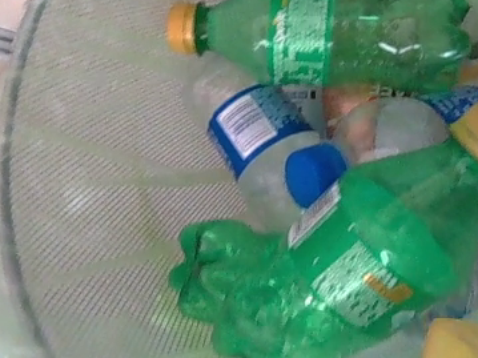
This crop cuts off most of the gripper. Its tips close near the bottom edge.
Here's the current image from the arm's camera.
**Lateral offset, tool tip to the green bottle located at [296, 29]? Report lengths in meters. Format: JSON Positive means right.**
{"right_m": 0.051}

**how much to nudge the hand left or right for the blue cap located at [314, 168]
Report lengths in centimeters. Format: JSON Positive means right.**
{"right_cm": 5.5}

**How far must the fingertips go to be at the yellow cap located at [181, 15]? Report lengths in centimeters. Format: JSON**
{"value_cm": 23.7}

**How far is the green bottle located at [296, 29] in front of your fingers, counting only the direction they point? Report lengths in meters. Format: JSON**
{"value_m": 0.199}

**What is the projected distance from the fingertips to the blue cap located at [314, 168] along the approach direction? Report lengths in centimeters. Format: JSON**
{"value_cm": 14.5}

